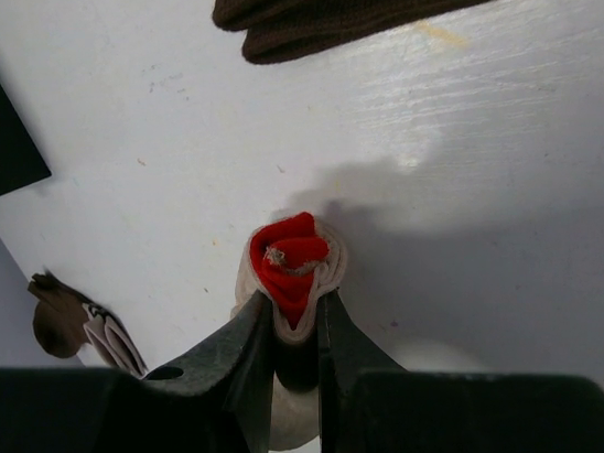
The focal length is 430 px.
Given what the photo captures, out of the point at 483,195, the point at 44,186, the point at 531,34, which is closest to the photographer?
the point at 531,34

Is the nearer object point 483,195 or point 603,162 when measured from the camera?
point 603,162

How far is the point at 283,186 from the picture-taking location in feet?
0.512

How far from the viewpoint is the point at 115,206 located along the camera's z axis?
0.885 ft

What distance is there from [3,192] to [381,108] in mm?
290

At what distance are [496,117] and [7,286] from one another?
71.7cm

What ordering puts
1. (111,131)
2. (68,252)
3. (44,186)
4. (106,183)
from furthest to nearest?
(68,252) → (44,186) → (106,183) → (111,131)

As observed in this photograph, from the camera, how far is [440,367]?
148 millimetres

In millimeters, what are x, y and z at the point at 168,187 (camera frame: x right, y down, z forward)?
(-65, -19, 214)

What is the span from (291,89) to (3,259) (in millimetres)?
655

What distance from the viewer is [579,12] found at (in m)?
0.078

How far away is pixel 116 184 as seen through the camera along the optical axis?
25.2 centimetres

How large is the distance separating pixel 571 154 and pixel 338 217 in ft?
0.237

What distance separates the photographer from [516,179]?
100 millimetres

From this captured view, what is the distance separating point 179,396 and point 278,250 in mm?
89

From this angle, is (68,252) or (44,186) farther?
(68,252)

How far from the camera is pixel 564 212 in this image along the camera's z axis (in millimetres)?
96

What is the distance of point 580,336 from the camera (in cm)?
10.8

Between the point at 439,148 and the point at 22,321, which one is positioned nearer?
the point at 439,148

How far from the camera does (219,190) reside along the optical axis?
0.605ft

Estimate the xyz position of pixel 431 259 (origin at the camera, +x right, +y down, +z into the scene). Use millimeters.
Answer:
(39, 10, 128)

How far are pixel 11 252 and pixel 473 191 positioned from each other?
656mm

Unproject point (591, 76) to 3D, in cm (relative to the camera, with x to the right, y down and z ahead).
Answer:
(5.5, -2.9, 8.1)
